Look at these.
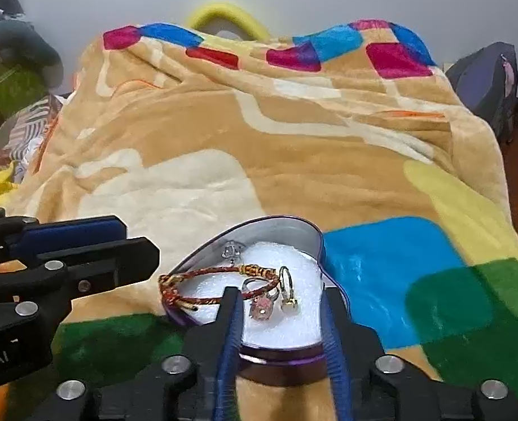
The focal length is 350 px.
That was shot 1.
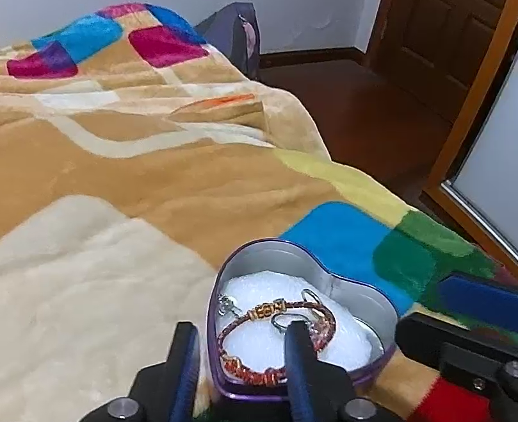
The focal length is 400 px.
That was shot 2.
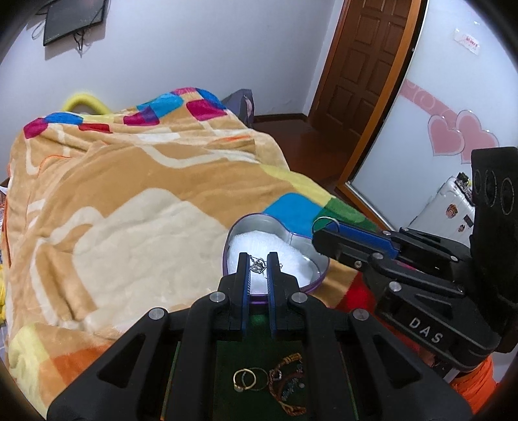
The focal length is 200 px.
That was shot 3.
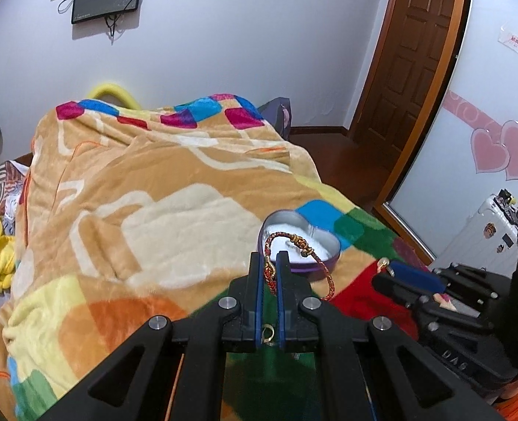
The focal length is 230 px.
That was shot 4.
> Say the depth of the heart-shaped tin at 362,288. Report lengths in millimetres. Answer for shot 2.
It's about 208mm away.
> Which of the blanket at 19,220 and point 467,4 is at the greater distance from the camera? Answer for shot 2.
Point 467,4, it's more distant.
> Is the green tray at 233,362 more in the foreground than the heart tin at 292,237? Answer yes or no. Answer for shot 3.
Yes.
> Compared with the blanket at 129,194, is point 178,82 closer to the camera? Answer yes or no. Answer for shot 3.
No.
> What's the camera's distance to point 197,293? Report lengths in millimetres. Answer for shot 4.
That's 220mm.
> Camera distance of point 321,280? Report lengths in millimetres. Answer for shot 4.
I'd say 247mm.
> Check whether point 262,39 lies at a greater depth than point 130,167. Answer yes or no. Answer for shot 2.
Yes.
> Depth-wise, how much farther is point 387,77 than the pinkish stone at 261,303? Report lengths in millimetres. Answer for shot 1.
Looks like 384mm.
